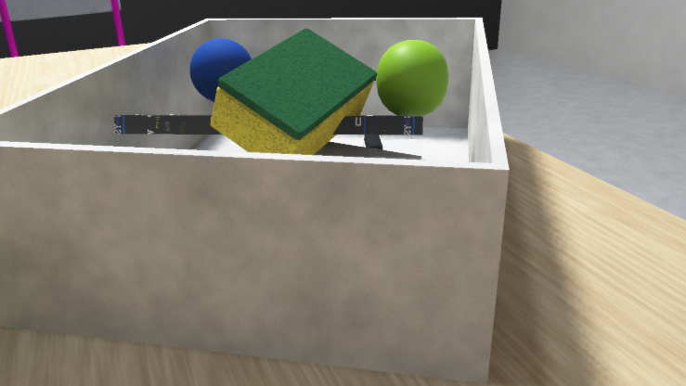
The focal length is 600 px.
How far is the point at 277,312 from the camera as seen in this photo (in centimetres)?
31.9

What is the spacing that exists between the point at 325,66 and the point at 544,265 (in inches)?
7.87

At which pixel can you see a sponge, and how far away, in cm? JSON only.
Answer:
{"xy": [291, 96], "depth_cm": 35.6}

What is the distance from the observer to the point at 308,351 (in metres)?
0.327

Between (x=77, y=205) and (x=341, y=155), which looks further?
(x=341, y=155)

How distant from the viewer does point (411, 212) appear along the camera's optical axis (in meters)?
0.280

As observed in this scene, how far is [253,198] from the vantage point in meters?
0.292

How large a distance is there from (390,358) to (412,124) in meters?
0.154

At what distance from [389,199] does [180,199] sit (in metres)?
0.105

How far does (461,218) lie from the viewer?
277 millimetres

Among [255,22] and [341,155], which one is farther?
[255,22]

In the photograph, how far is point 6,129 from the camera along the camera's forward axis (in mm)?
363

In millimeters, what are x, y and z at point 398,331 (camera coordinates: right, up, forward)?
(29, -71, 310)

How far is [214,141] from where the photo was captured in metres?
0.646

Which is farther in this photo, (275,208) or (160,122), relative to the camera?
(160,122)

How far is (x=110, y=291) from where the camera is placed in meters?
0.335

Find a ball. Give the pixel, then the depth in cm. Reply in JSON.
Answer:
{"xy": [215, 64], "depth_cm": 50.4}

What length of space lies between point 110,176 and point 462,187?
0.174 m

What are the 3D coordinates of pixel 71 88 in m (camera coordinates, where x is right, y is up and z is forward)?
(-0.195, 0.075, 0.425)
